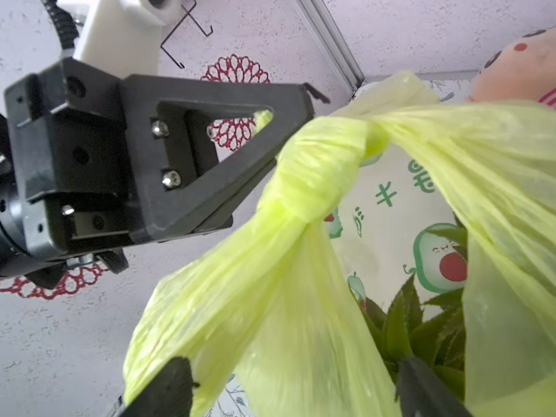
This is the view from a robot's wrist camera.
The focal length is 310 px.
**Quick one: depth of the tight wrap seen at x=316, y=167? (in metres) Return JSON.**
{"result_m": 0.103}

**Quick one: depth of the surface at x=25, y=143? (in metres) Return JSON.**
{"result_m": 0.124}

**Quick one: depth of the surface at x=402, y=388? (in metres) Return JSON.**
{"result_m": 0.095}

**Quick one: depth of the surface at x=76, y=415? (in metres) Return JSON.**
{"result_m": 0.635}

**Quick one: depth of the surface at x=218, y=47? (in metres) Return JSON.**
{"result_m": 0.573}

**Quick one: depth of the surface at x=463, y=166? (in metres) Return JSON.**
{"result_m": 0.106}

